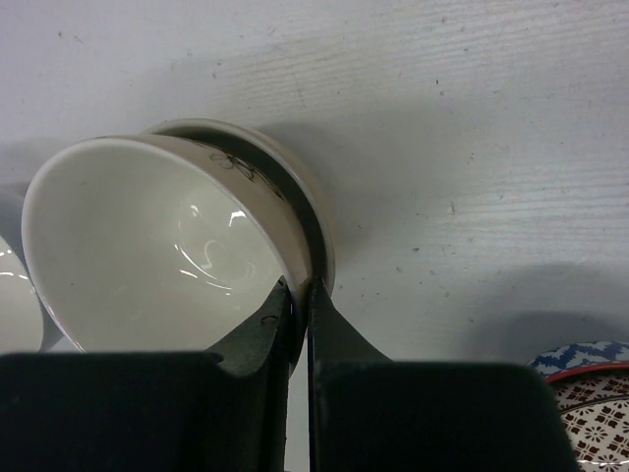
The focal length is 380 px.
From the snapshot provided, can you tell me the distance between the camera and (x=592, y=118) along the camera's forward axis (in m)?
0.17

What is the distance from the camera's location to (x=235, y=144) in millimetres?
180

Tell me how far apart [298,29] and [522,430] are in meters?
0.20

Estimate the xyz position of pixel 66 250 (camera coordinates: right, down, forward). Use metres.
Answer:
(-0.106, 0.005, 0.157)

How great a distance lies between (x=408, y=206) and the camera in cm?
20.1

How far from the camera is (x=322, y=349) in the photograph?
8.0 centimetres

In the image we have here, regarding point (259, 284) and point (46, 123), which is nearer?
point (259, 284)

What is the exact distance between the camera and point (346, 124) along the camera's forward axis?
7.70 inches

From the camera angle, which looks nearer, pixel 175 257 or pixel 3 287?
pixel 175 257

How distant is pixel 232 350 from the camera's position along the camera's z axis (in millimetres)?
80

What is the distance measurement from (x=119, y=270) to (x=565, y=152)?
211 millimetres

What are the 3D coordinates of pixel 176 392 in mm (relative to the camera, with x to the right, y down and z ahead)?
(-12, 13, 33)

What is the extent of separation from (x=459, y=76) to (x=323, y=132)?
0.07m

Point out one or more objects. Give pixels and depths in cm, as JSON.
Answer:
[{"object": "bowl", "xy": [168, 247], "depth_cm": 18.6}, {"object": "bench", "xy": [472, 147], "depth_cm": 18.3}]

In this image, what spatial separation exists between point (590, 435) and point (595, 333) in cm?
7.2

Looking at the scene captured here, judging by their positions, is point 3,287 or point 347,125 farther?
point 3,287

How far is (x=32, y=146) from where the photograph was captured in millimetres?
256

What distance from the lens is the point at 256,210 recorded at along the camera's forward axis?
0.12 meters
